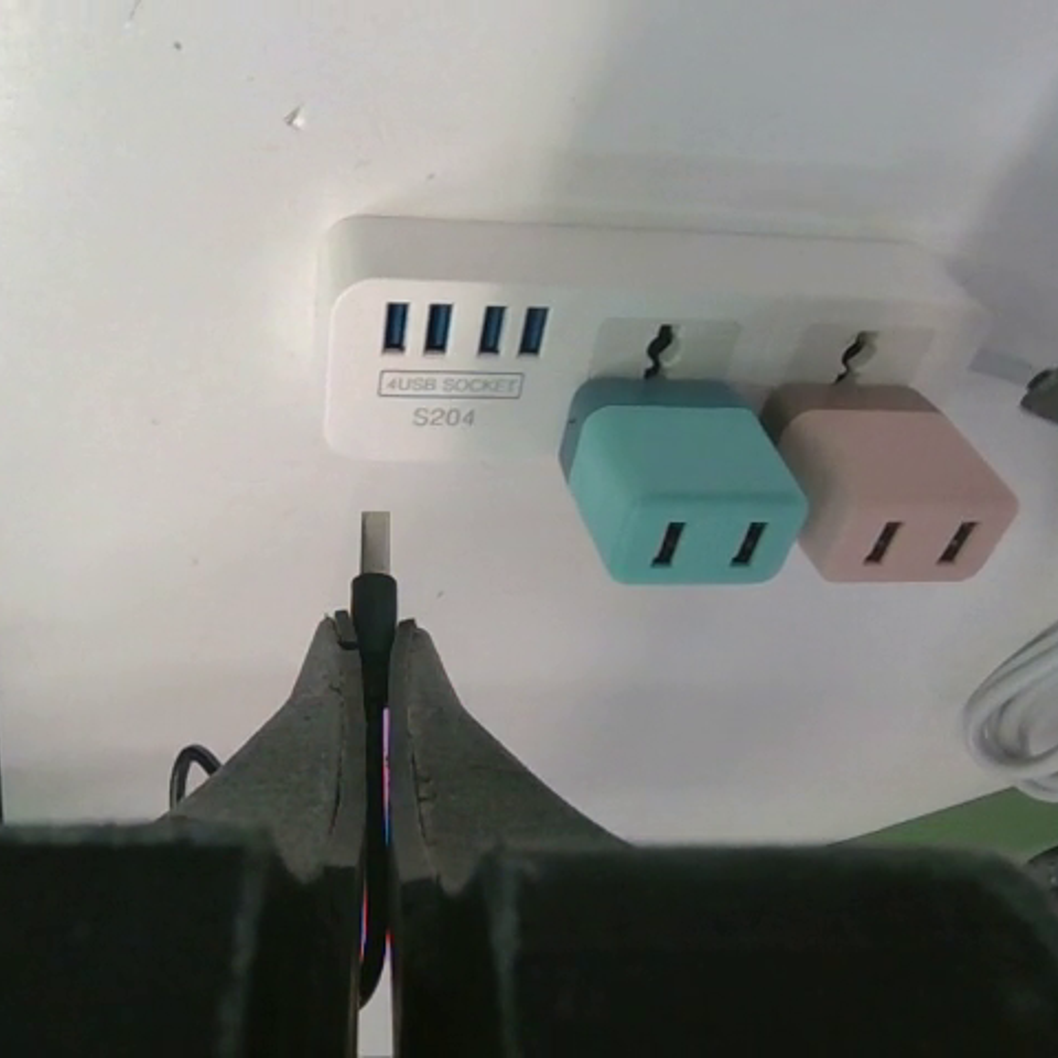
1. With the teal adapter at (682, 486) as the reference, is the plug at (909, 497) to its left or right in the image?
right
2. For the white power strip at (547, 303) to end up at the plug, does it shift right or left?
right
3. For the white power strip to reach the teal adapter, which vertical direction in the image does it need to move?
down
4. Is the plug down or up from the white power strip, going by the image?
down
